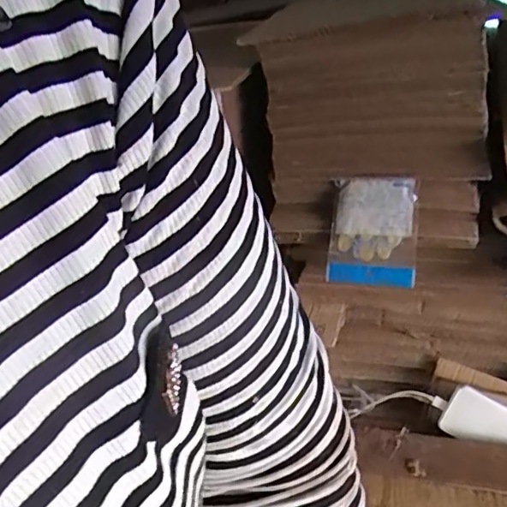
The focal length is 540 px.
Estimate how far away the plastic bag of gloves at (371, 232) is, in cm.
88.8
